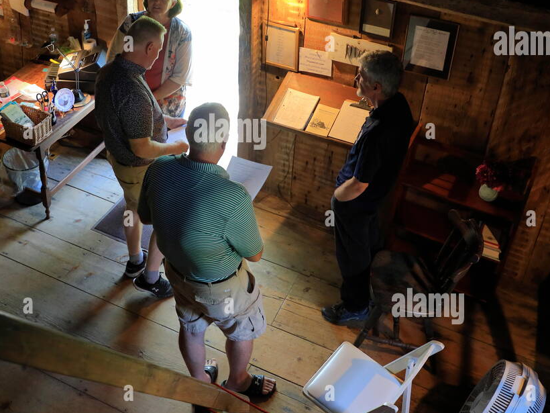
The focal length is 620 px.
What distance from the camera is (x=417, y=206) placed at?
179 inches

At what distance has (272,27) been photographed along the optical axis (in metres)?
4.53

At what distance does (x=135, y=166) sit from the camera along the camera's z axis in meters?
3.87

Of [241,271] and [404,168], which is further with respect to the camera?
[404,168]

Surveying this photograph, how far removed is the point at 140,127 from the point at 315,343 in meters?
1.83

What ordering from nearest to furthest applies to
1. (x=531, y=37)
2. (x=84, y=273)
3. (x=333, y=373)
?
(x=333, y=373) → (x=531, y=37) → (x=84, y=273)

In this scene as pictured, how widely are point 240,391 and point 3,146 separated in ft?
11.2

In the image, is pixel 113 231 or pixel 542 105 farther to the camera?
pixel 113 231

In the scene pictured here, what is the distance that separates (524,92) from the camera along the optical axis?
3.95 meters

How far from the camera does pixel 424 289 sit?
379 cm

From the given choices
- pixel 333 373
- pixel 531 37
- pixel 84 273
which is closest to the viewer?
pixel 333 373

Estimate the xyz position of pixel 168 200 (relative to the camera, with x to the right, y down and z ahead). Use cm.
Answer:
(-49, -3, 282)

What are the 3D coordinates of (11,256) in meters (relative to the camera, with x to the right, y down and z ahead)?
(-1.98, 0.38, 4.59)

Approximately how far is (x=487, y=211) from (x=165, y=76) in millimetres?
2349

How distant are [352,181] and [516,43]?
133 cm

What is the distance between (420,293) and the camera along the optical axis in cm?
379

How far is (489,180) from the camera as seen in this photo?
4054 mm

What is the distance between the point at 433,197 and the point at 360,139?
97 cm

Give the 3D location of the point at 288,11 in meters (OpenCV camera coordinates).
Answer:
(0.10, -1.41, 4.42)

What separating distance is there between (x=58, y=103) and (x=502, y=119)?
3.19m

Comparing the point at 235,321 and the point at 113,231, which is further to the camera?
the point at 113,231

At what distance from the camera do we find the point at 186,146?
3888mm

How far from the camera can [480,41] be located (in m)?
3.93
